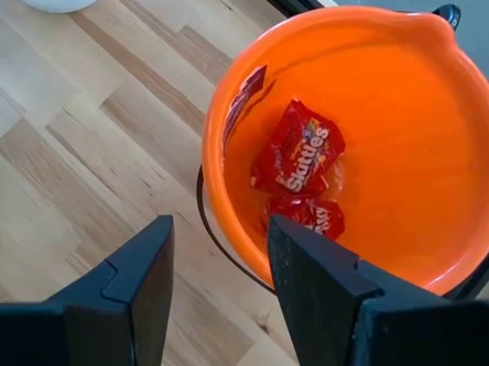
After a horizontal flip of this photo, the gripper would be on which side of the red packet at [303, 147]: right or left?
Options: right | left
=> right
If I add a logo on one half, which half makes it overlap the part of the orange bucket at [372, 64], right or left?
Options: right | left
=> right
